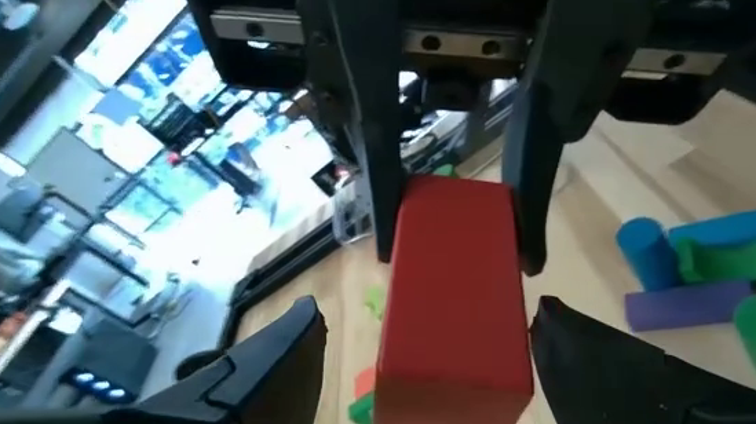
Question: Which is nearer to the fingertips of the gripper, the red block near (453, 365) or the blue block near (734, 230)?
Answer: The nearer one: the red block.

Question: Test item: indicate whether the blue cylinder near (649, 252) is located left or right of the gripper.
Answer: My answer: right.

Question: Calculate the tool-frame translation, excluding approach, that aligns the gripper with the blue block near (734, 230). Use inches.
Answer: The sideways and vertical offset from the gripper's axis to the blue block near (734, 230) is 8.9 inches to the right and 1.5 inches down.

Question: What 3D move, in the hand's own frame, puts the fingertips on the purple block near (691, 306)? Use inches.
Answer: Shift 7.5 inches to the right, 3.3 inches down and 6.4 inches forward.

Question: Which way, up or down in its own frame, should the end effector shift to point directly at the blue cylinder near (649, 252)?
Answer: Move down.

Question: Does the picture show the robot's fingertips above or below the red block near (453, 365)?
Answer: In the picture, the robot's fingertips are above the red block near (453, 365).

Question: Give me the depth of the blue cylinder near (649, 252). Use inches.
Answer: I'd estimate 11.4 inches.

